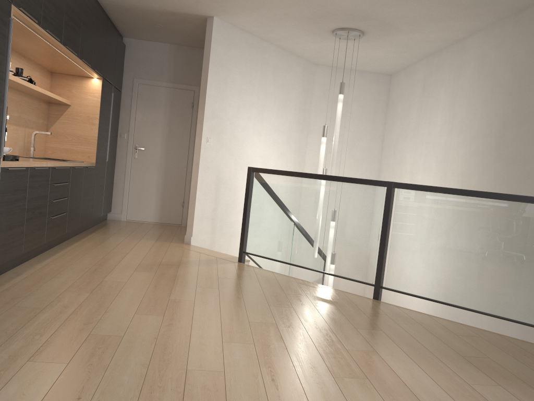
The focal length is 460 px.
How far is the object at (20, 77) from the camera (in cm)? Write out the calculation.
Endpoints: (13, 75), (28, 78)
Real span ≈ 13.7 cm
Apparent span = √((28 - 13)² + (78 - 75)²) = 15 px
Distance = focal length · real span / apparent span = 460 · 13.7 / 15 = 420.1 cm
